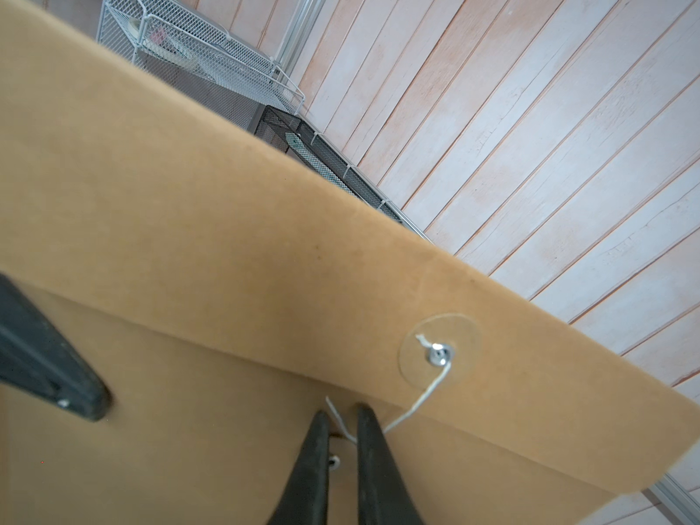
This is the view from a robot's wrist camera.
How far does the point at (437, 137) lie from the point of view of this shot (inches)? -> 23.3 in
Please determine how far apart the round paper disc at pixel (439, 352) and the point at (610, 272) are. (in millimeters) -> 559 mm
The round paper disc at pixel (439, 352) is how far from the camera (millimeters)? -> 92 mm
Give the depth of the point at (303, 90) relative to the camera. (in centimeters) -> 71.8 cm
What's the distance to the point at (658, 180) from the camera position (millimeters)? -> 446 mm
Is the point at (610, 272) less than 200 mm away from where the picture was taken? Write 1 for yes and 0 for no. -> 0
